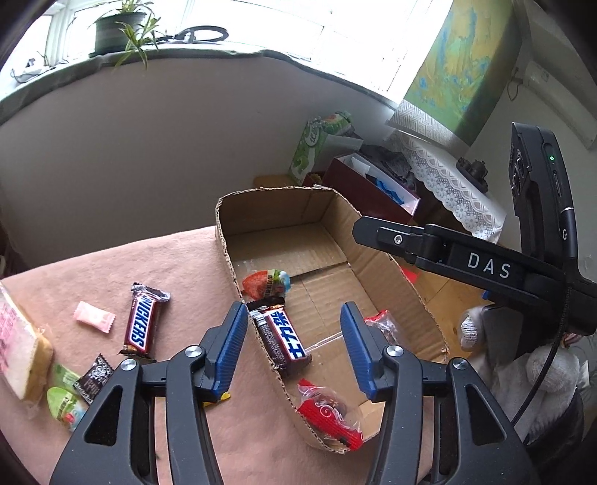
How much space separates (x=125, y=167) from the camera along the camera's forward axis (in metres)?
0.485

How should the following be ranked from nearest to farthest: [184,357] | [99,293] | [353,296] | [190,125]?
[184,357] < [99,293] < [353,296] < [190,125]

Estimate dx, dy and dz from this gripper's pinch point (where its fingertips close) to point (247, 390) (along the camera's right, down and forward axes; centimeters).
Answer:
(-4.1, 9.1, 4.3)

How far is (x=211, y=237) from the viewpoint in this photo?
26.7cm

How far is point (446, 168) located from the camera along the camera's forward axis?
0.800m

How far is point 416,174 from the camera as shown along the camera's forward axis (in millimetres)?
927

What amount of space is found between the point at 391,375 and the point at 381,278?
8.23 inches

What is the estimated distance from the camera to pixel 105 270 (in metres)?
0.189

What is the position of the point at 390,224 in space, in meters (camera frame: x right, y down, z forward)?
(0.055, -0.014, 0.123)

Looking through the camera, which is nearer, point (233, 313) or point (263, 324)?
point (233, 313)

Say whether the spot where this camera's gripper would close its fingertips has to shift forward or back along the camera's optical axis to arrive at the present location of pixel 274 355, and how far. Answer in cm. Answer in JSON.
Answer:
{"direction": "forward", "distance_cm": 5.1}

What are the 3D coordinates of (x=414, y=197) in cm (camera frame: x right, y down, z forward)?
(42.9, -18.1, 72.3)

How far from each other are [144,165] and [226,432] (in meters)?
0.657

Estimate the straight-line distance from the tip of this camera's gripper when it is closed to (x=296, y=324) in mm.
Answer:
105

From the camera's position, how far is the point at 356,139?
744 mm

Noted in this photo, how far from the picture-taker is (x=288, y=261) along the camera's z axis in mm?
271

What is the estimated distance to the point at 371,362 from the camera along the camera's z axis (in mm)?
68

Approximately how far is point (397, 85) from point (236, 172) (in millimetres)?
1723

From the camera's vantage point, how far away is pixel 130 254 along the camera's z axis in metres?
0.214

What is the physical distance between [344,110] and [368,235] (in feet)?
2.649

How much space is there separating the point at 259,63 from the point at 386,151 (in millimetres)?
685

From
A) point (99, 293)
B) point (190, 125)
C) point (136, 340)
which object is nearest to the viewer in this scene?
point (136, 340)

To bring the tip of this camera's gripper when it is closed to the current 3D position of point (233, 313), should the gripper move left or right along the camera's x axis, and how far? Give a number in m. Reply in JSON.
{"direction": "left", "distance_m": 0.029}

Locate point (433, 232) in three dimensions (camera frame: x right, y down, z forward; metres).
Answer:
(0.055, -0.006, 0.078)

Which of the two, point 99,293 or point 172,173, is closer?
point 99,293

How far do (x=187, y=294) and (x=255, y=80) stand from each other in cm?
58.6

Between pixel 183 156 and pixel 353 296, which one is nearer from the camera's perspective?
pixel 353 296
